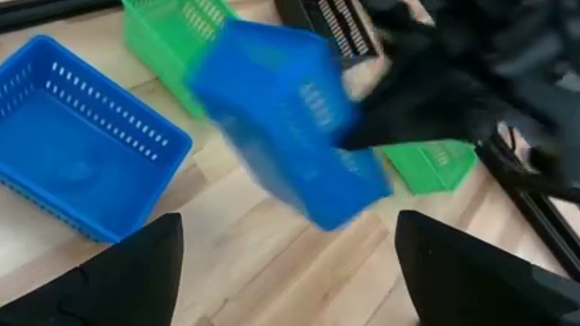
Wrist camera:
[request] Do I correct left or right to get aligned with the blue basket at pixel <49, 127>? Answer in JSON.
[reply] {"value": "left"}
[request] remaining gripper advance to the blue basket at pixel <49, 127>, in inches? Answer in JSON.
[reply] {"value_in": 10.7}
